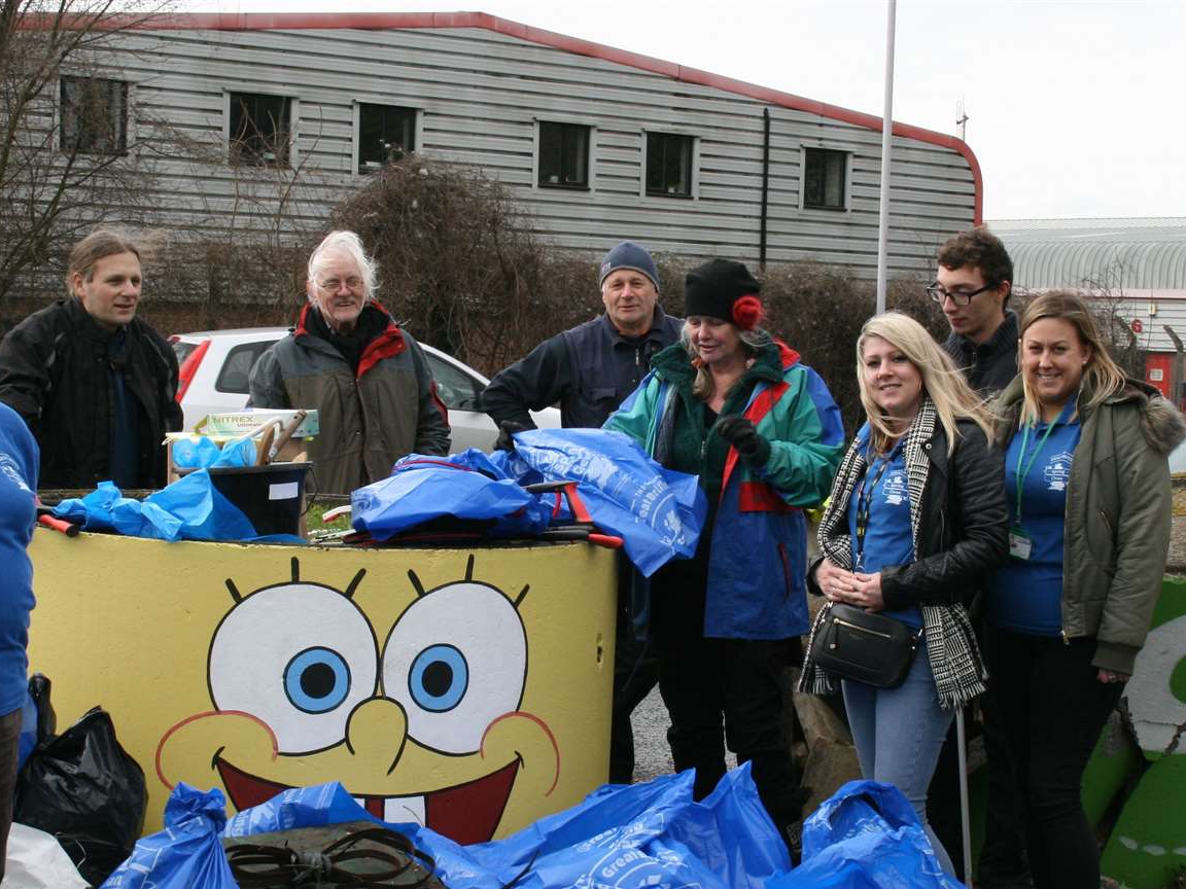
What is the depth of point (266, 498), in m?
4.64
